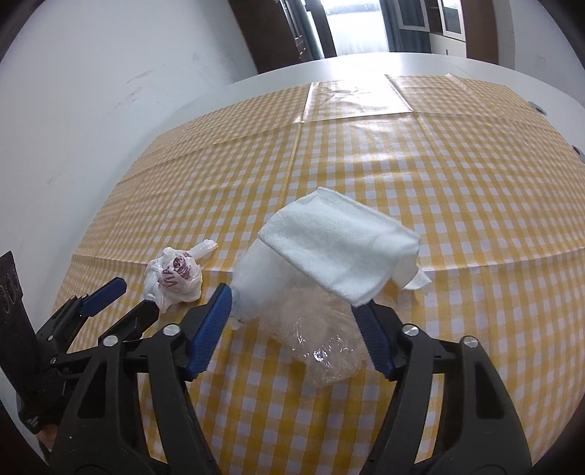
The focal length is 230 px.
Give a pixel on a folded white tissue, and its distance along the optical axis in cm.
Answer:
(340, 252), 9.3 cm

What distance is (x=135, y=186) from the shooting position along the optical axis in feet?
1.47

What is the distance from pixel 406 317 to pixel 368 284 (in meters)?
0.09

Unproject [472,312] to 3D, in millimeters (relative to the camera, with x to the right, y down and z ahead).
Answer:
(137, 61, 120)

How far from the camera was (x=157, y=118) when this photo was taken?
0.81 meters

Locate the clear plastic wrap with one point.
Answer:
(325, 347)

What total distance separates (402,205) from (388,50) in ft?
11.18

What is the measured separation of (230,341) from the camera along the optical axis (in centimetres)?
16.7

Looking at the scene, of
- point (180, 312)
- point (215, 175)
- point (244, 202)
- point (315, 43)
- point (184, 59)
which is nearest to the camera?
point (180, 312)

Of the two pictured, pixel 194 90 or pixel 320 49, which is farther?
pixel 320 49

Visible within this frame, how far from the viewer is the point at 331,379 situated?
125mm

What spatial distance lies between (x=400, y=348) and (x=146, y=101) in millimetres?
1143

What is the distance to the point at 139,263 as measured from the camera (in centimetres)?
26.4

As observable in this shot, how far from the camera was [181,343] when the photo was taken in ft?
0.23

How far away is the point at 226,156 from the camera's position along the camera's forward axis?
1.193ft

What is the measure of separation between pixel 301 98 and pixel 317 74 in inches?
8.41

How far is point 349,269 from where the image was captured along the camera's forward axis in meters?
0.09

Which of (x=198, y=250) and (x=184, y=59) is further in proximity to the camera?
(x=184, y=59)

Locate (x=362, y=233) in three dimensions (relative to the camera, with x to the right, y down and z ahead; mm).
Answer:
(31, 1, 95)
